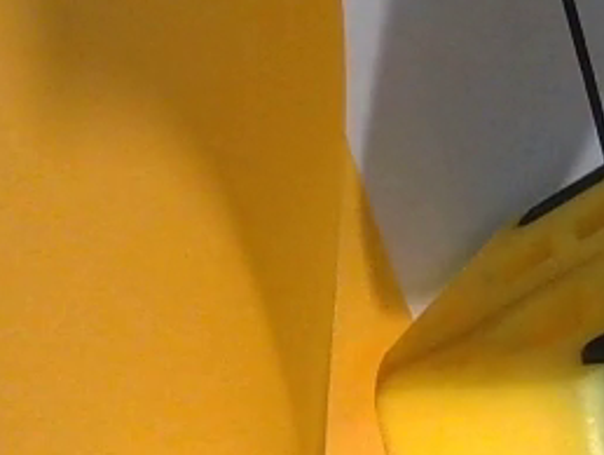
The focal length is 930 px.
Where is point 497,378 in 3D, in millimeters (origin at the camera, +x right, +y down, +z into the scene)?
(24, 18, 115)

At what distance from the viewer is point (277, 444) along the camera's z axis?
13.4 cm

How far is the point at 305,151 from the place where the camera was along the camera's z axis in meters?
0.14

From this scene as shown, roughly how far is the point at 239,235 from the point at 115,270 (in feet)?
0.07

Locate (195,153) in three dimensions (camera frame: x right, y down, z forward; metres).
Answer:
(-0.014, -0.010, 0.125)

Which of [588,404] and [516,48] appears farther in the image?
[516,48]

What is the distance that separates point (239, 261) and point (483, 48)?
6.5 centimetres

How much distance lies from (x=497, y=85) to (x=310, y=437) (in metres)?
0.07

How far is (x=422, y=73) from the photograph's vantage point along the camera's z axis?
15.4 cm

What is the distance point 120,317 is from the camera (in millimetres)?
118

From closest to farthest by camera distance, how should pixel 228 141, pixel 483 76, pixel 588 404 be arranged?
pixel 588 404 → pixel 228 141 → pixel 483 76

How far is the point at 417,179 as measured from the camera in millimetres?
153

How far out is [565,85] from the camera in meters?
0.18

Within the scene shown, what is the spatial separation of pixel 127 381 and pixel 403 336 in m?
0.04

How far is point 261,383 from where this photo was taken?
5.17 inches

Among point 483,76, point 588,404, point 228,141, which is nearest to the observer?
point 588,404

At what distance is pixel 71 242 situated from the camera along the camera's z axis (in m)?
0.11

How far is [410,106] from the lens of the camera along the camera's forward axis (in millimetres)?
152

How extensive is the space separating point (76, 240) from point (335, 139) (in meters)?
0.04

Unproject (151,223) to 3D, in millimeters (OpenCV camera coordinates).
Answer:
(-20, -1, 120)

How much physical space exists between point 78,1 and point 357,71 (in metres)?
0.05

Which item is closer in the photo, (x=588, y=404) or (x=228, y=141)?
(x=588, y=404)
